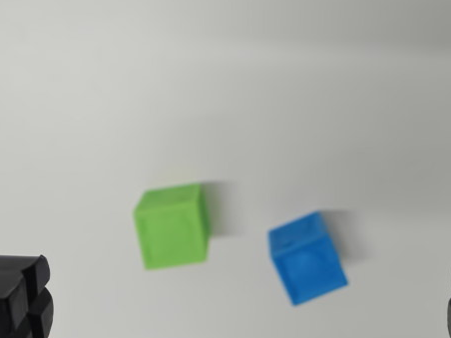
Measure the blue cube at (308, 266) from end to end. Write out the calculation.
Real size ≈ 6.9 cm
Opposite edges: (291, 222), (320, 295)
Size in pixels = √((320 − 291)² + (295 − 222)²) = 79 px
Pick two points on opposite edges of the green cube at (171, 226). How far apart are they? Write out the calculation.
Real size ≈ 6.9 cm
Opposite edges: (166, 189), (178, 265)
Size in pixels = √((178 − 166)² + (265 − 189)²) = 77 px
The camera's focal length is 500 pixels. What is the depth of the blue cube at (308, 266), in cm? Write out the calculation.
Depth = focal length × real size / size in pixels = 500 × 6.9 / 79 = 43.7 cm
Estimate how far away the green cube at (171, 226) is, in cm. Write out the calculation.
Depth = focal length × real size / size in pixels = 500 × 6.9 / 77 = 44.8 cm
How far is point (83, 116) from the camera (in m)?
0.454
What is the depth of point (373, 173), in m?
0.475
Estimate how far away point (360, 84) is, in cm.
45.6
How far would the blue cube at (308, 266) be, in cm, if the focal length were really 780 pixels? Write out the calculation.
Depth = focal length × real size / size in pixels = 780 × 6.9 / 79 = 68.1 cm
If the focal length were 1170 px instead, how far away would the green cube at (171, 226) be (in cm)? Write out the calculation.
Depth = focal length × real size / size in pixels = 1170 × 6.9 / 77 = 104.8 cm
